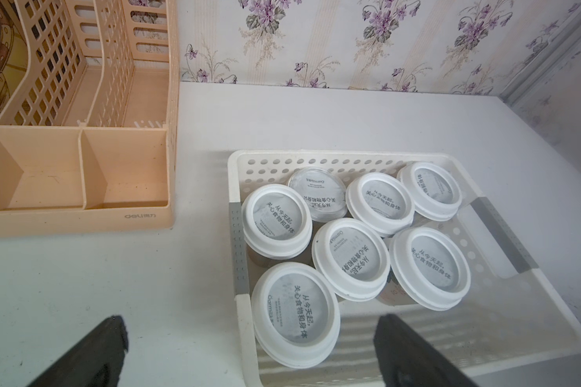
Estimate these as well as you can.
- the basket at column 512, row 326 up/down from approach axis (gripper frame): Down: 6.2 inches
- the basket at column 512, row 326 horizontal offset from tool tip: Right: 10.3 inches
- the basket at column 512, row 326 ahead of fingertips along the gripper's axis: 4.4 inches
